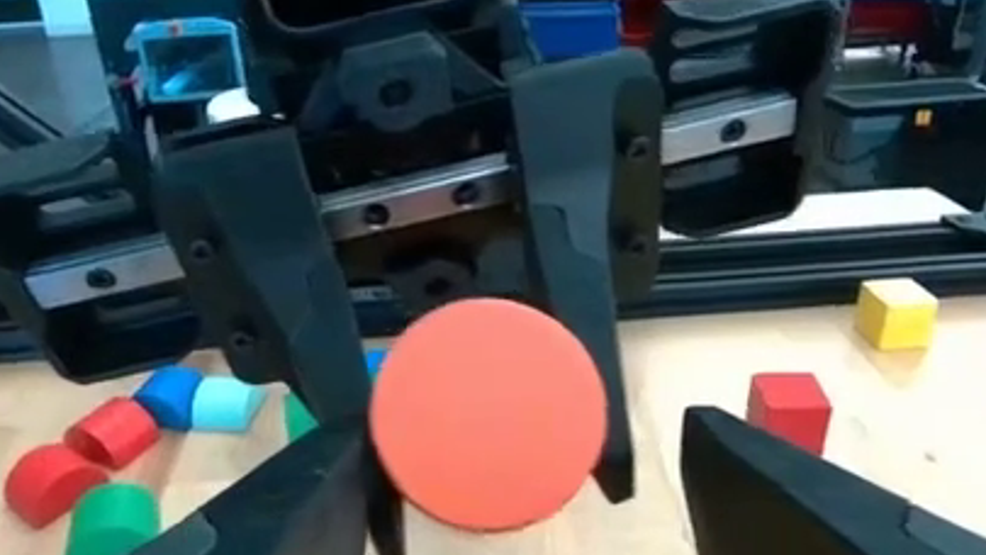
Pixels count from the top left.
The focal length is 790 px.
sideways offset the blue block at x=166, y=395 vs gripper
Left: 6.3 inches
Robot, how far forward along the approach axis is the blue block at x=166, y=395 from your fingertips?
About 10.8 inches
